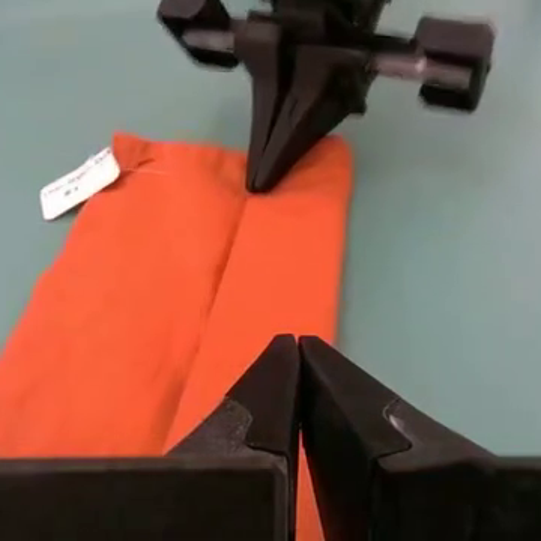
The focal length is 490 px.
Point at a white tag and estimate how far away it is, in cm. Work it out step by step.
Position in the image: (93, 175)
Edge pixels: (42, 207), (116, 161)
Apparent span = sqrt((116 - 42)^2 + (207 - 161)^2) = 87 px
Physical span: about 5.5 cm
Distance from the camera = focal length * physical span / apparent span = 490 * 5.5 / 87 = 31.0 cm
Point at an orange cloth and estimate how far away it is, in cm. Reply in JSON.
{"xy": [194, 271], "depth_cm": 25.7}
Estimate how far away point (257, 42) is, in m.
0.27
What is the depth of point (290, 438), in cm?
6.5
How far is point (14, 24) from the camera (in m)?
0.53
